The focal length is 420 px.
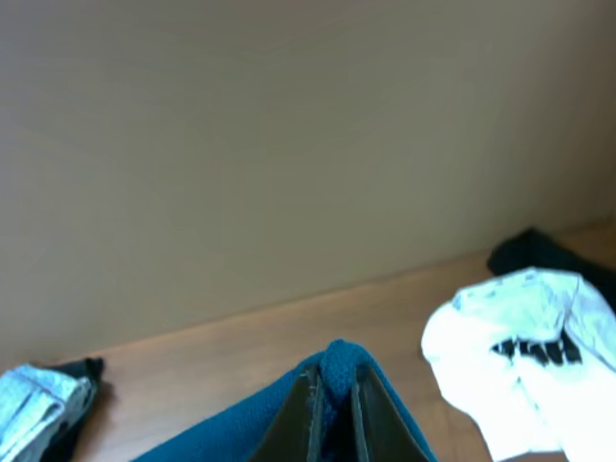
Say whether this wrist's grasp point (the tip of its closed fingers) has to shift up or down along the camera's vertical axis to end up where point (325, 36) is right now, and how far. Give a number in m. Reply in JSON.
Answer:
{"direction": "up", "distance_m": 0.284}

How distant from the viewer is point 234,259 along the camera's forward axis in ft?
2.663

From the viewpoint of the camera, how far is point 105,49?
1.773 feet

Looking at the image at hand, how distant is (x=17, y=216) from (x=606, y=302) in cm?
97.6

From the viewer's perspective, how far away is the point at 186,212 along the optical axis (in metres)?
0.723

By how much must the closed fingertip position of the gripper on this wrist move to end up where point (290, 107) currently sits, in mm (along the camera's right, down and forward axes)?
(-31, -212, 504)

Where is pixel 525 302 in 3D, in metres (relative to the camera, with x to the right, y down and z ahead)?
(0.388, 0.127, 0.709)

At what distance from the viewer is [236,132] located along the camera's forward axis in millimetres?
624

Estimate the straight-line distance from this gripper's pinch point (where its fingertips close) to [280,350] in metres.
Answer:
0.752

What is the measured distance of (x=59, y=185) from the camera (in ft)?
2.203

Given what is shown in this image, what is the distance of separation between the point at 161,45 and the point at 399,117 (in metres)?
0.339

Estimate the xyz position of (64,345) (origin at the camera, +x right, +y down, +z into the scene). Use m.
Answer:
(-0.530, 0.252, 0.957)

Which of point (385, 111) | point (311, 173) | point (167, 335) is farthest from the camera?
point (167, 335)

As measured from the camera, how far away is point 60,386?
32.79 inches

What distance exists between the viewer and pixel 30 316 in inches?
34.69

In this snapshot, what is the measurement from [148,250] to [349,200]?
1.232 feet

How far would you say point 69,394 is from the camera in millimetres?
813

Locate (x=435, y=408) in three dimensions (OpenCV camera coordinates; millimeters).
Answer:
(202, 280, 641)

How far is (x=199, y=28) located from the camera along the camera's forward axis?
0.525m

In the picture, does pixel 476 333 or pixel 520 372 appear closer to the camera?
pixel 520 372

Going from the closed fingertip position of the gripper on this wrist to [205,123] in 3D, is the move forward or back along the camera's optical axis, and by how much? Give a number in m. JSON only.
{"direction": "forward", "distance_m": 0.516}

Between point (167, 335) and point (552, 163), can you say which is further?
point (167, 335)

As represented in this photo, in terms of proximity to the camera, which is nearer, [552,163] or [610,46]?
[610,46]

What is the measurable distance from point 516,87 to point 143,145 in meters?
0.561

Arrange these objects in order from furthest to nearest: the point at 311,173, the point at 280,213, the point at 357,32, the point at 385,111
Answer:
1. the point at 280,213
2. the point at 311,173
3. the point at 385,111
4. the point at 357,32

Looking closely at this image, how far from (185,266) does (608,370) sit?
728 mm

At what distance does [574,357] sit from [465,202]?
0.312 metres
